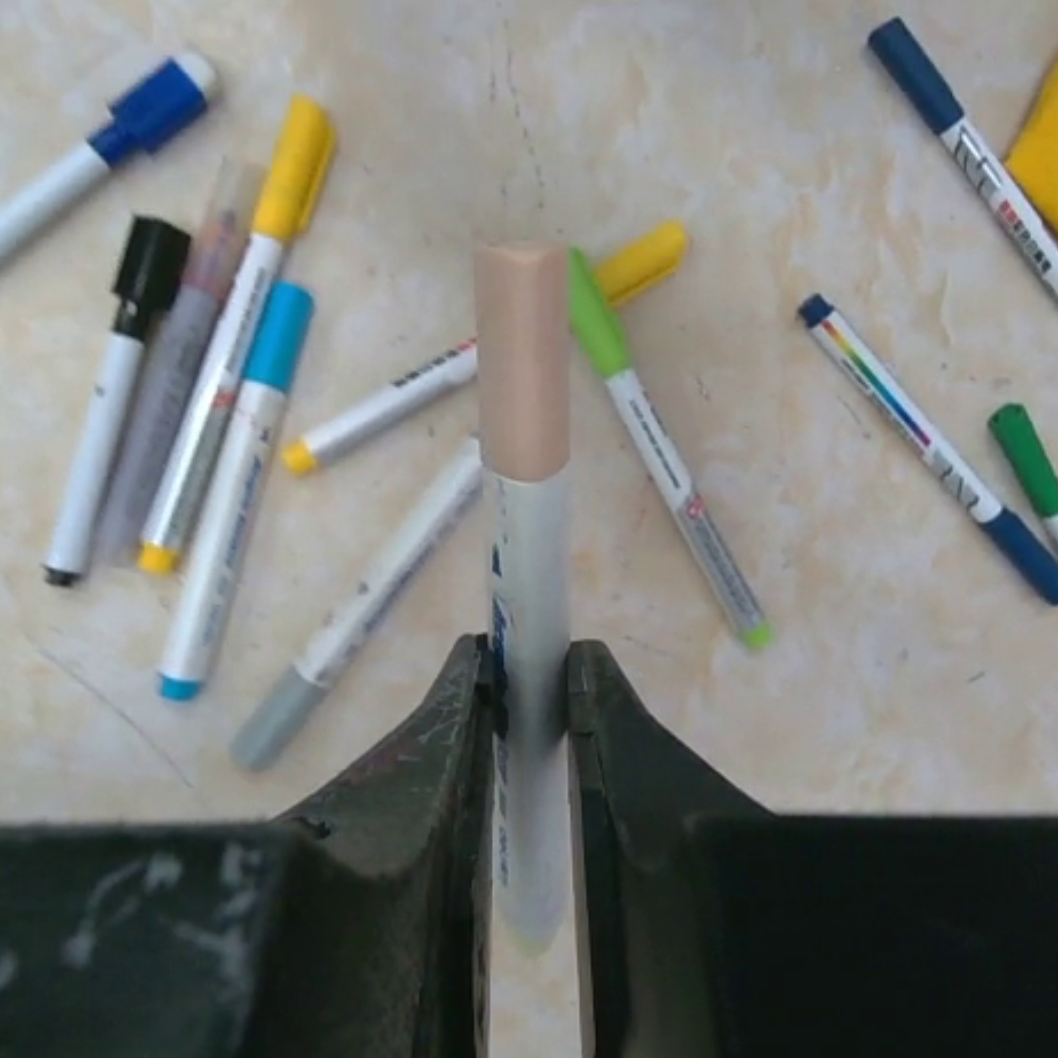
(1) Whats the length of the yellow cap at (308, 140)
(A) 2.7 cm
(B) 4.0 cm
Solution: B
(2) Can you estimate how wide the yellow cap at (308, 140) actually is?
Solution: 1.5 cm.
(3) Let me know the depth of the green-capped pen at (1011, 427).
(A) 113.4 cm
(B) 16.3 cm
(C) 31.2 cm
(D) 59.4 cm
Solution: C
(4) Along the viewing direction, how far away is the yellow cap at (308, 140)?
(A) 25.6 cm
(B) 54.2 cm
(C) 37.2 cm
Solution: A
